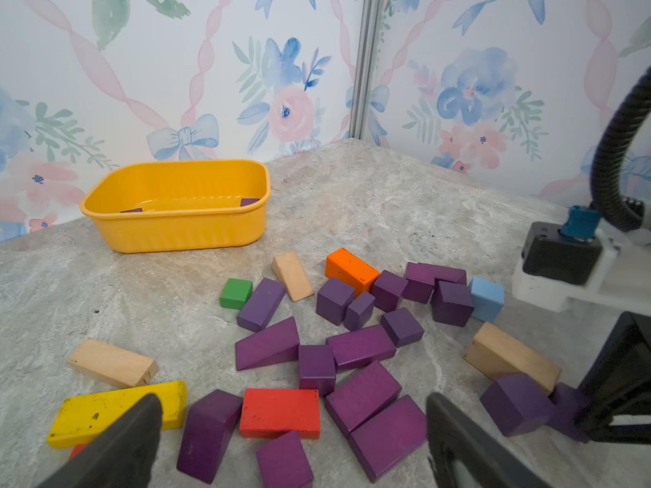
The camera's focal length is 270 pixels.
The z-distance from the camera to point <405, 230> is 443 mm.
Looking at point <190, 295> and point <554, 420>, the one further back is point <190, 295>.
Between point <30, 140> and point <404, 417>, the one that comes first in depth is point <404, 417>.
